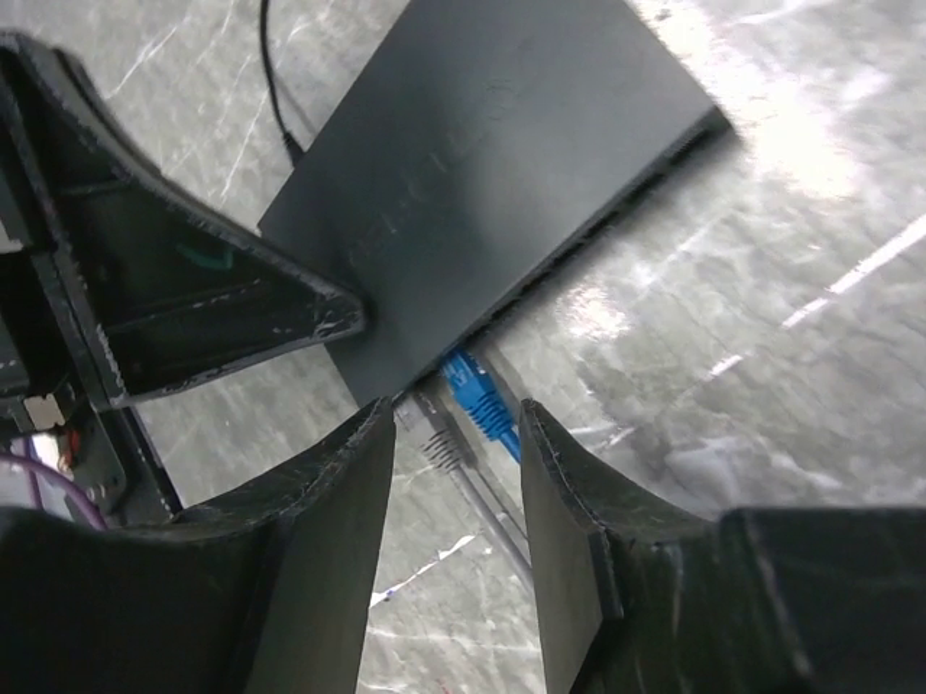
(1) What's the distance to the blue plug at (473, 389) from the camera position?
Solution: 20.1 centimetres.
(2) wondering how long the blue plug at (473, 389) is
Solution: 4.3 centimetres.
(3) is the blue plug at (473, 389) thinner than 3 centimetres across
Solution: Yes.
